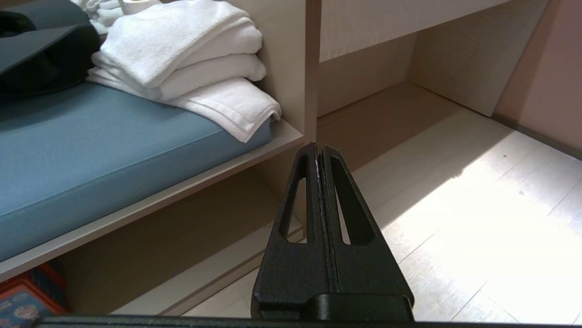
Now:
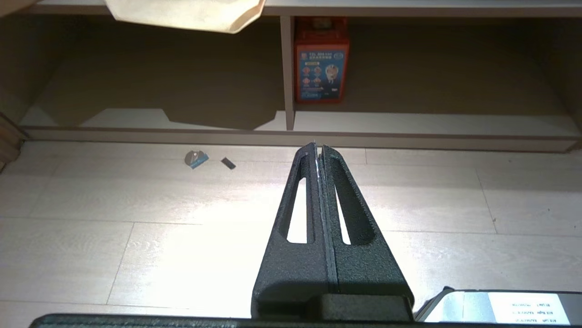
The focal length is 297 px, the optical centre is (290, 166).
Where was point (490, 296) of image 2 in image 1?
out of view
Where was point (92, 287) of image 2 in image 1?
out of view
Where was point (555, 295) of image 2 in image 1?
out of view
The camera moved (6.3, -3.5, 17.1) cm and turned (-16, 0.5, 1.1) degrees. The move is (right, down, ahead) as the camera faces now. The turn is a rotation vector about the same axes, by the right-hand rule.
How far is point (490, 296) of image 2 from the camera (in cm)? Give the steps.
Same point in image 1: out of view, so can't triangulate
Estimated depth ≈ 41.5 cm
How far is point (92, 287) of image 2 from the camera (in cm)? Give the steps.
Same point in image 1: out of view, so can't triangulate
Estimated depth ≈ 66.2 cm
